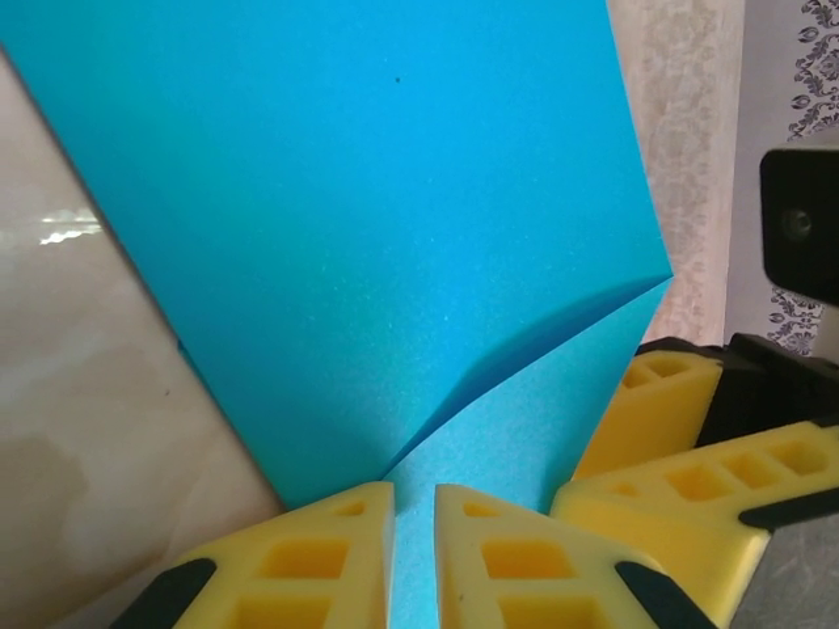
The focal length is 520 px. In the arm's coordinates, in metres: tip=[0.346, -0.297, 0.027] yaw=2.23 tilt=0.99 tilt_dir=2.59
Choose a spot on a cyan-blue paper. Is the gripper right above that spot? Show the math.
Cyan-blue paper: pixel (376, 206)
Where the gripper would land: (408, 504)
Offset right in the picture ≈ -0.005 m
Offset up in the picture ≈ 0.054 m
Picture right, in the arm's axes = (cos(yaw), sin(yaw)) = (cos(2.23), sin(2.23)) = (-0.612, 0.790)
Picture up, in the arm's axes = (-sin(yaw), cos(yaw)) = (-0.790, -0.612)
Move = offset right × picture right + offset up × picture up = -0.005 × (-0.612, 0.790) + 0.054 × (-0.790, -0.612) = (-0.040, -0.037) m
Goal = tip + move = (0.346, -0.297) + (-0.040, -0.037) = (0.306, -0.334) m
Distance to move = √((-0.040)² + (-0.037)²) = 0.054 m
Lined up (within 0.02 m)? 0.054 ≥ 0.02, so no
